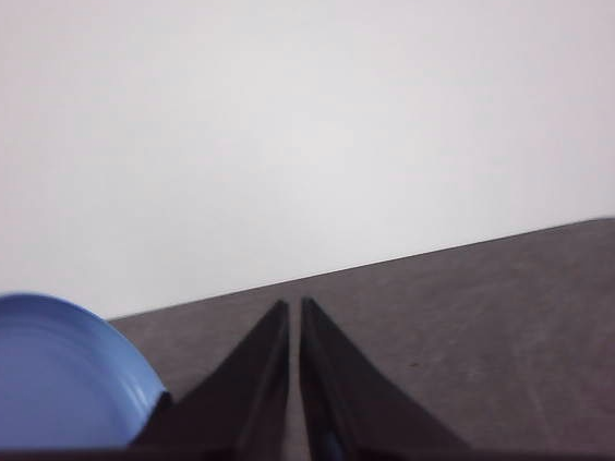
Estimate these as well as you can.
Measured left/right from the fingertips, the blue plate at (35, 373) sits 189mm left.
Depth-wise, along the approach, the blue plate lies in front of the fingers by 187mm.
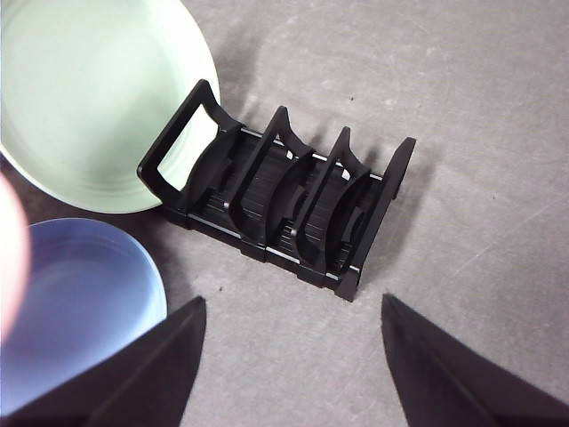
Measured left/right from the fingertips, the blue plate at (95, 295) sits 171mm left.
Depth-wise, along the approach, the blue plate lies in front of the fingers by 196mm.
